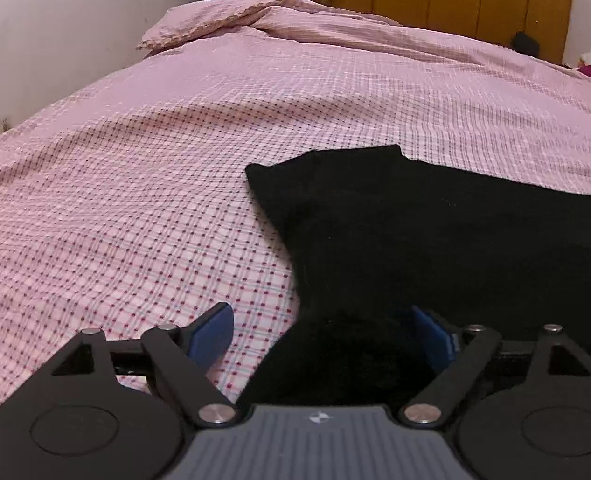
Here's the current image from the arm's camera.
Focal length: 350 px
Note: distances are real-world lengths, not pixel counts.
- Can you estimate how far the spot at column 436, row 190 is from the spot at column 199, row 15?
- 33.9 inches.
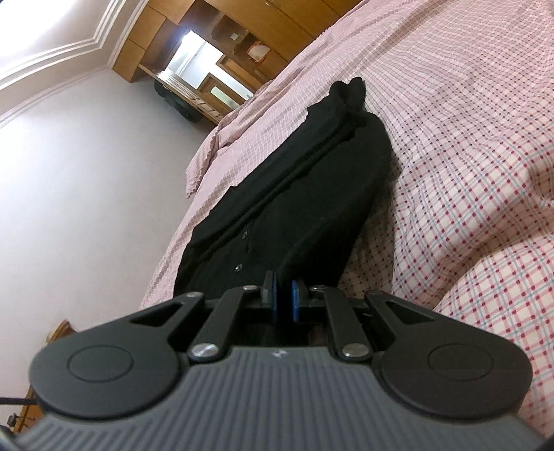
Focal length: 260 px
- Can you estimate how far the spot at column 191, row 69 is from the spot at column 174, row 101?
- 38.4 inches.
